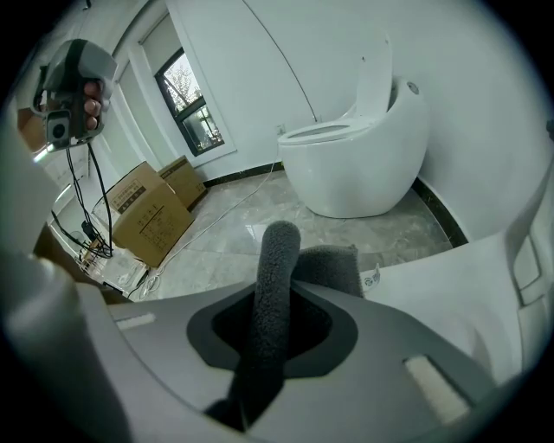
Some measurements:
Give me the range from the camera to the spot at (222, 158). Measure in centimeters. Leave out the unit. 139.1
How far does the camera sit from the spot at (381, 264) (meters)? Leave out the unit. 0.432
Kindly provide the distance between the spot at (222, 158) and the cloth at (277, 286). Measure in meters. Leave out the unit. 1.634
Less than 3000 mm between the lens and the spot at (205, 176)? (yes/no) yes
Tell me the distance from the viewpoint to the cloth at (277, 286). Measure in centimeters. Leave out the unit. 8.5
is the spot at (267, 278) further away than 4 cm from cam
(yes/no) yes
